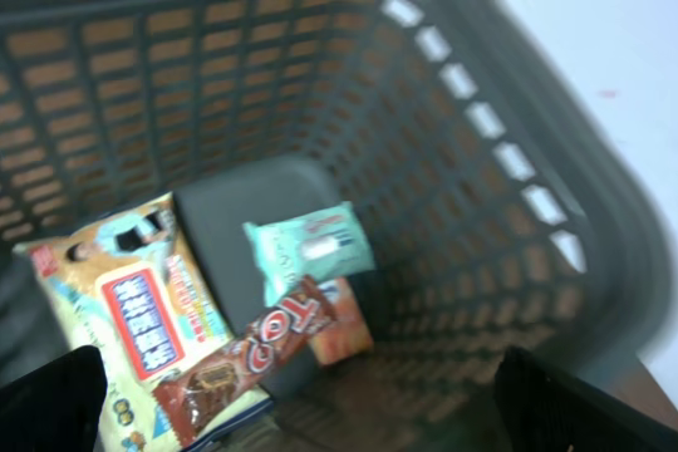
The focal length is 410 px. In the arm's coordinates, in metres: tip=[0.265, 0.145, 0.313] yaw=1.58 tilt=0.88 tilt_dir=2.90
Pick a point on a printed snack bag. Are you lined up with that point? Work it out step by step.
Printed snack bag: at (119, 276)
Going straight down, the gripper lands at: (200, 386)
Gap right in the image: about -0.074 m
Gap up in the image: about 0.085 m
Image right, in the arm's axes = (cos(yaw), sin(yaw)) = (cos(1.58), sin(1.58)) = (-0.009, 1.000)
Image up, in the arm's axes = (-sin(yaw), cos(yaw)) = (-1.000, -0.009)
Move = gap right * image right + gap up * image up = -0.074 * (-0.009, 1.000) + 0.085 * (-1.000, -0.009) = (-0.084, -0.075) m
Goal = tip + move = (0.265, 0.145) + (-0.084, -0.075) = (0.181, 0.070) m
Distance to move = sqrt((-0.084)^2 + (-0.075)^2) = 0.113 m
Lined up (within 0.02 m)? 0.113 >= 0.02, so no
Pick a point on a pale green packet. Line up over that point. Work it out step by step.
Pale green packet: at (314, 245)
Going straight down, the gripper lands at: (200, 386)
Gap right in the image: about 0.100 m
Gap up in the image: about 0.133 m
Image right, in the arm's axes = (cos(yaw), sin(yaw)) = (cos(1.58), sin(1.58)) = (-0.009, 1.000)
Image up, in the arm's axes = (-sin(yaw), cos(yaw)) = (-1.000, -0.009)
Move = gap right * image right + gap up * image up = 0.100 * (-0.009, 1.000) + 0.133 * (-1.000, -0.009) = (-0.134, 0.099) m
Goal = tip + move = (0.265, 0.145) + (-0.134, 0.099) = (0.131, 0.244) m
Distance to move = sqrt((-0.134)^2 + 0.099^2) = 0.167 m
Lined up already (within 0.02 m)? 0.167 >= 0.02, so no
